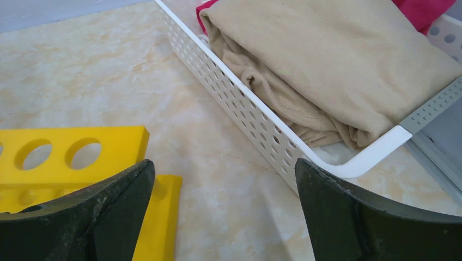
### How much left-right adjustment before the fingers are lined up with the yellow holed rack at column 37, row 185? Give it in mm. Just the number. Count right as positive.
-109

